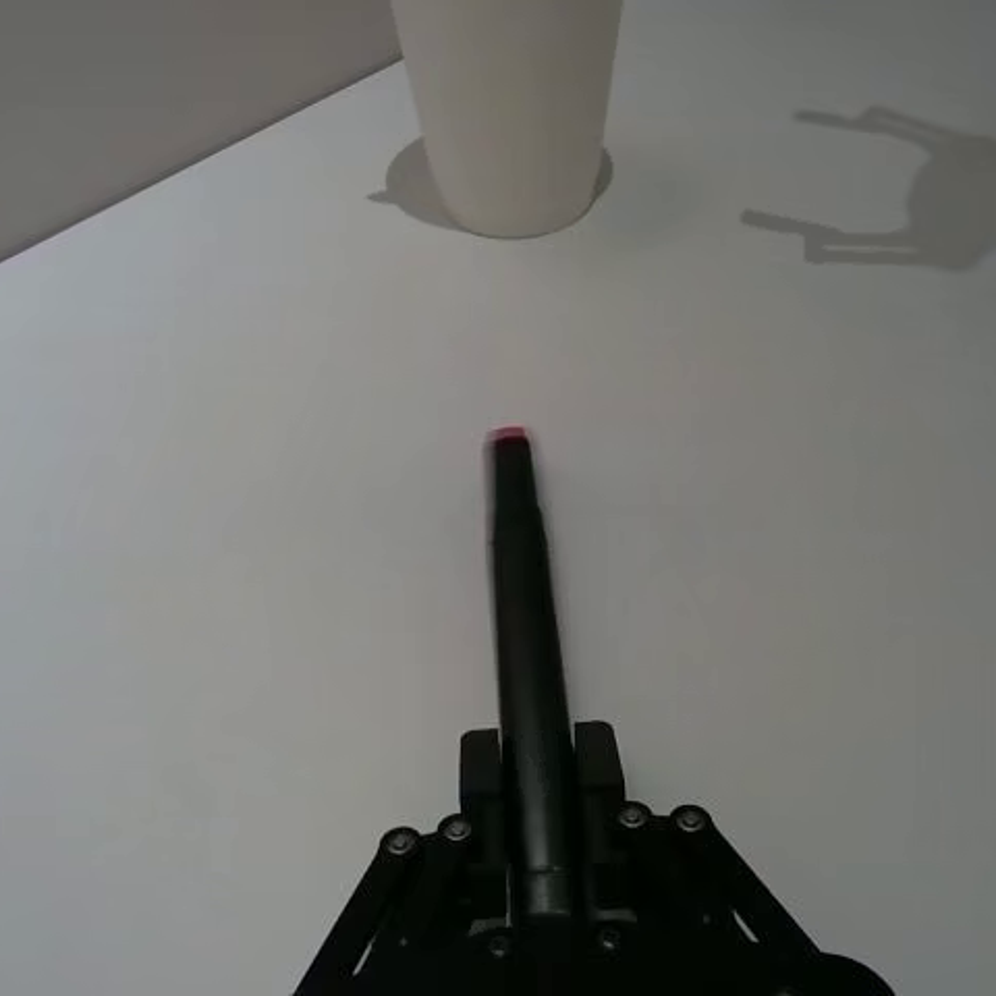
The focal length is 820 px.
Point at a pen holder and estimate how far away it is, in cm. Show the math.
Pixel: (505, 113)
Edge pixels: (415, 110), (603, 123)
Size in pixels = sqrt((603 - 415)**2 + (123 - 110)**2) = 188 px
Physical size ~ 6.7 cm
Depth = focal length * physical size / size in pixels = 820 * 6.7 / 188 = 29.2 cm
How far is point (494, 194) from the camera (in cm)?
29.9
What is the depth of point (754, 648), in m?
0.202
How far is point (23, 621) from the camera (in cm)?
21.8
